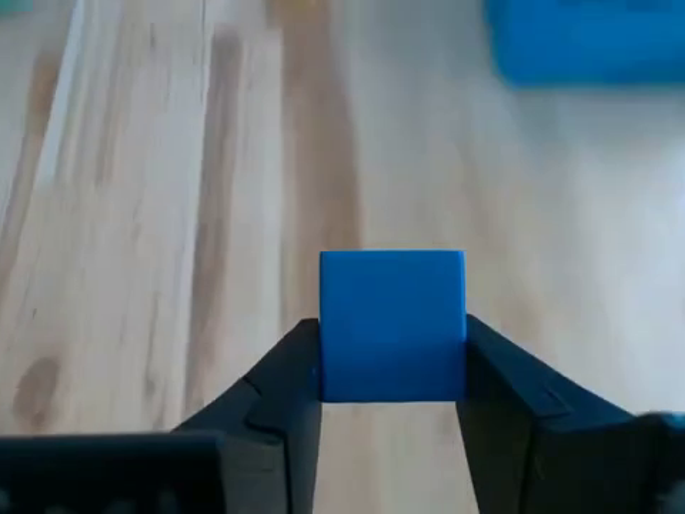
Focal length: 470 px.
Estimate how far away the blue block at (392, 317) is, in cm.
9.4
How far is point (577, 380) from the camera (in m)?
0.231
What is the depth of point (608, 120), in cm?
29.4
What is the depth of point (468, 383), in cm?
8.7
